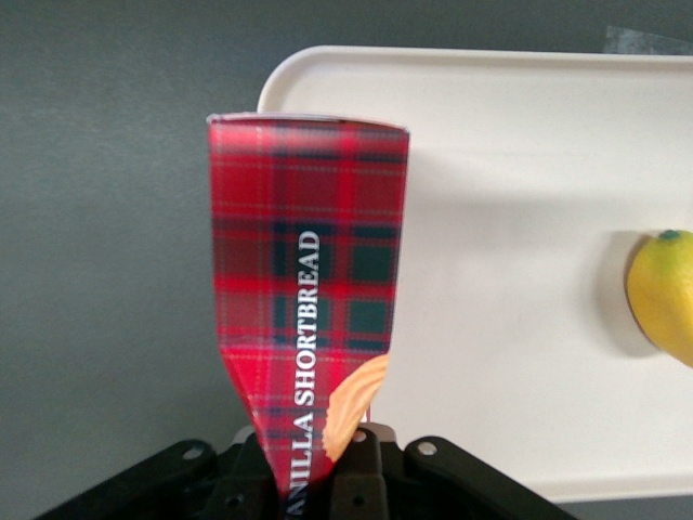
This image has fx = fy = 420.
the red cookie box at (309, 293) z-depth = 3.6 in.
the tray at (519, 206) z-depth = 9.3 in.
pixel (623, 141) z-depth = 9.2 in.
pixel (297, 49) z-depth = 8.3 in.
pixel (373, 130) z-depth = 3.3 in.
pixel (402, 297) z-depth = 9.5 in.
